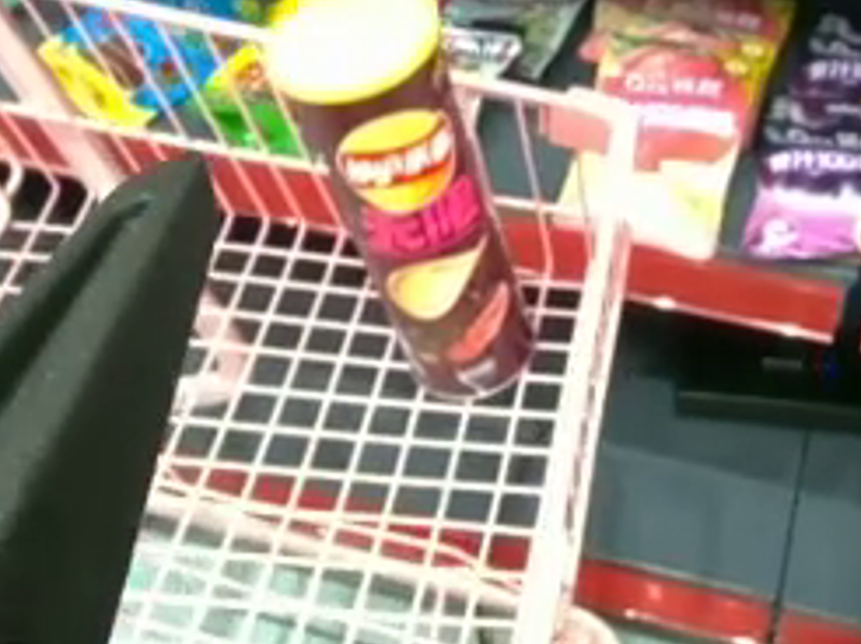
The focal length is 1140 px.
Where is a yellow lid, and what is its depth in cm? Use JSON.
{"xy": [355, 36], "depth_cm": 43.3}
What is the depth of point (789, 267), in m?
0.733
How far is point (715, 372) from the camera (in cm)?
110.3
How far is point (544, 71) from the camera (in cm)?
85.7
